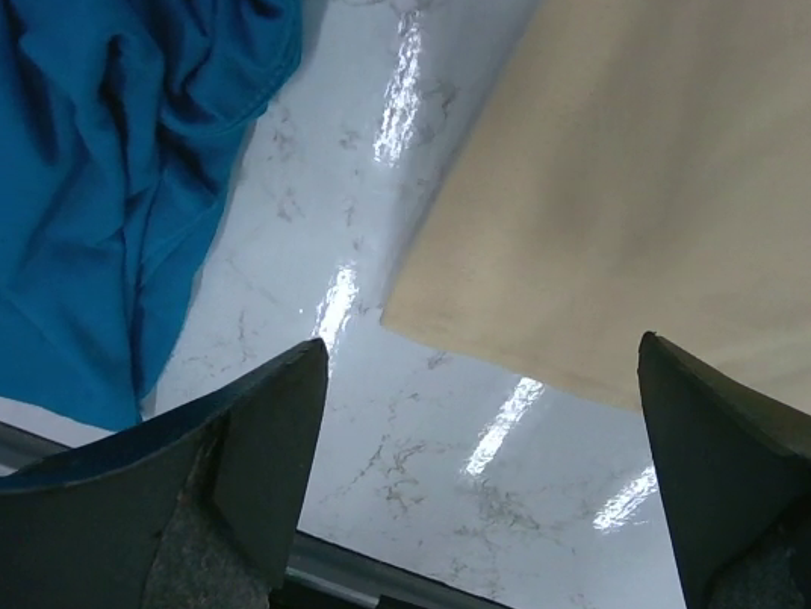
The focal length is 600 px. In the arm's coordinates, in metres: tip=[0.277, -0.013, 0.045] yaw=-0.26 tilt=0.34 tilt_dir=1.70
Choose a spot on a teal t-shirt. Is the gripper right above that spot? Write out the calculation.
Teal t-shirt: at (130, 111)
Where the gripper would land: (497, 274)
Error right in the picture ≈ -0.081 m
Error up in the picture ≈ 0.057 m
Picture right, in the arm's axes = (cos(yaw), sin(yaw)) = (cos(-0.26), sin(-0.26)) = (0.966, -0.257)
Picture up, in the arm's axes = (-sin(yaw), cos(yaw)) = (0.257, 0.966)
Move = error right × picture right + error up × picture up = -0.081 × (0.966, -0.257) + 0.057 × (0.257, 0.966) = (-0.064, 0.076) m
Target = tip + move = (0.277, -0.013) + (-0.064, 0.076) = (0.213, 0.063) m
Length of the move = √((-0.064)² + 0.076²) = 0.099 m
Lined up (within 0.02 m)? 0.099 ≥ 0.02, so no
